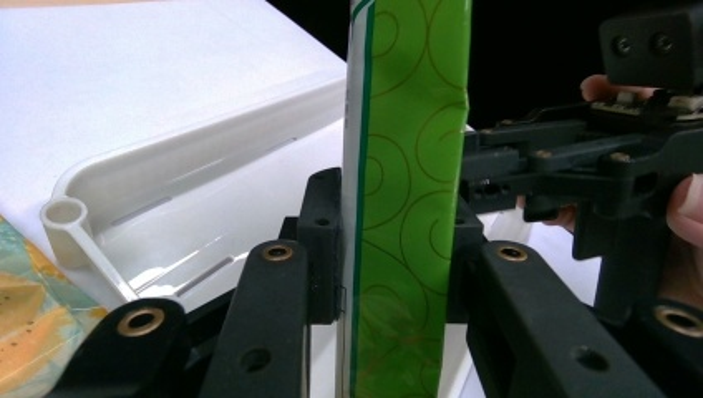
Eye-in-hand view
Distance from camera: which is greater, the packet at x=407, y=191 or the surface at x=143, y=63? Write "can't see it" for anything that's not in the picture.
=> the surface at x=143, y=63
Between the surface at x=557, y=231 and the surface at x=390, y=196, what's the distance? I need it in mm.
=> 347mm
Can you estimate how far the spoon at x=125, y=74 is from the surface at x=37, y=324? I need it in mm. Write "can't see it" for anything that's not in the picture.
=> can't see it
